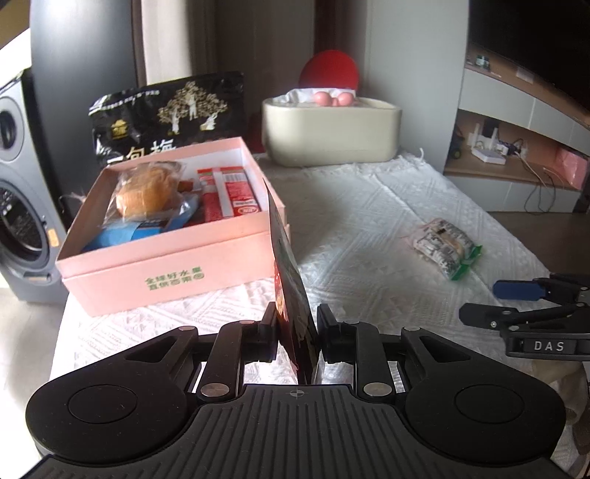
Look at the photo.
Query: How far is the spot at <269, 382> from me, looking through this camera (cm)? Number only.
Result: 16.8
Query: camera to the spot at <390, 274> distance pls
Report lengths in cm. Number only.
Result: 24.8
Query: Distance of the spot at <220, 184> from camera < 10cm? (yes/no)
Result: no
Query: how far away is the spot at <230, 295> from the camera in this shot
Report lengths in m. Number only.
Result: 0.227
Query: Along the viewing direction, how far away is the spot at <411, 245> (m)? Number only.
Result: 0.269
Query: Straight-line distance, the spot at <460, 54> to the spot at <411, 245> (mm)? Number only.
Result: 1071
